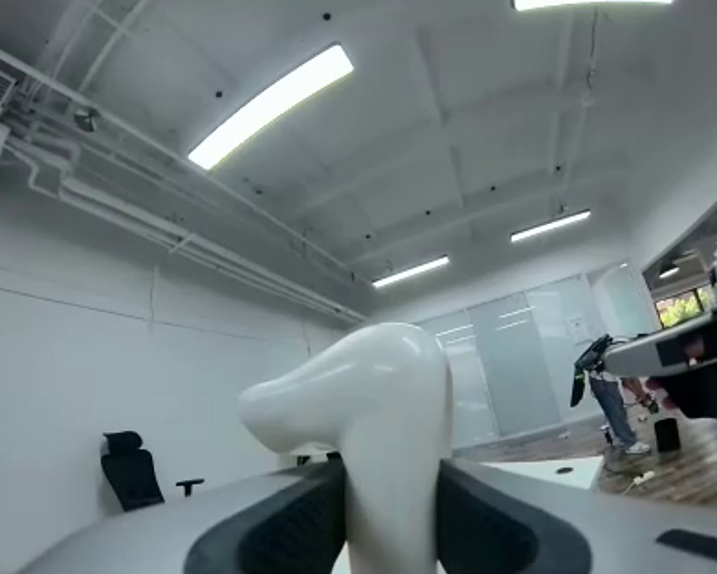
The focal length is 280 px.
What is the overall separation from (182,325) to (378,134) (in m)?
2.846

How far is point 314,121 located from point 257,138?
1.964 feet

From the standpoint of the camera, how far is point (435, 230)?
423.8 cm

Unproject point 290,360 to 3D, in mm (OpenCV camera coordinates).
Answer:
(-964, 1011, 3735)

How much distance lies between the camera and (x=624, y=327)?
333.1 centimetres

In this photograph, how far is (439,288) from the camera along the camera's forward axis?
5.004m

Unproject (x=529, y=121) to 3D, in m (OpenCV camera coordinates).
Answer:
(2.029, -2.116, 2.864)

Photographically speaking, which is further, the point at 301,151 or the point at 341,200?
the point at 341,200

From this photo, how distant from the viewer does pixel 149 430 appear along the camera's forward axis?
5.886 feet

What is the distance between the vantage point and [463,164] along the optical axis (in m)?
3.464

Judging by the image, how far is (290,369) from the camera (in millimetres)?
3664

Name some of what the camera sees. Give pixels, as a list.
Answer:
- soap dish (382,474)

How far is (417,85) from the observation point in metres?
2.358

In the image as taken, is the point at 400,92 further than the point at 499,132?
No

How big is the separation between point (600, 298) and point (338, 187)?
4.462 meters

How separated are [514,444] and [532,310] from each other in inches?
89.43

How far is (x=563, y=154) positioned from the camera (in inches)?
130.89

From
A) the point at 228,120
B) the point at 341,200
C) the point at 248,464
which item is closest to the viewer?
the point at 228,120
